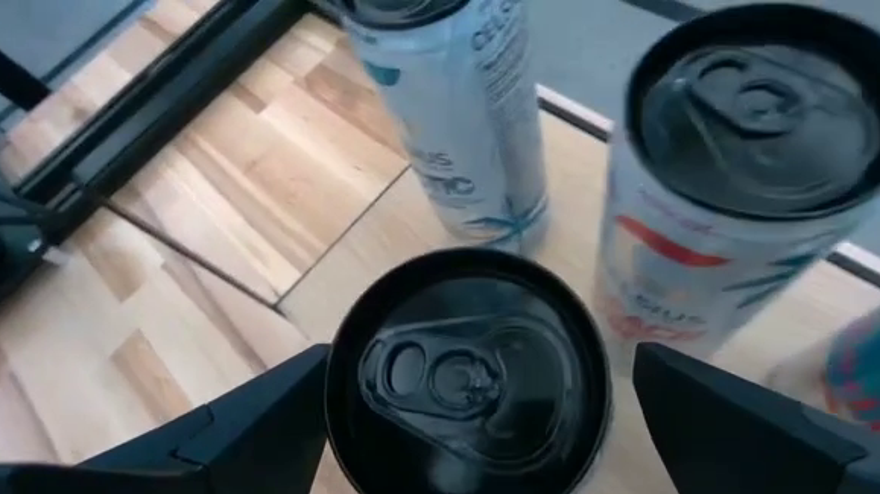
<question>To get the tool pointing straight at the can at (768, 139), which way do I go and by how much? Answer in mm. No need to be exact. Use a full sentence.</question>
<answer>The gripper is lined up with the can at (768, 139) once it moves 55 mm to the right and 47 mm up.</answer>
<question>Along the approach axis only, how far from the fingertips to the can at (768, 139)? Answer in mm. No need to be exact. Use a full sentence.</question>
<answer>The approach-axis offset between the TCP and the can at (768, 139) is 6 mm.</answer>
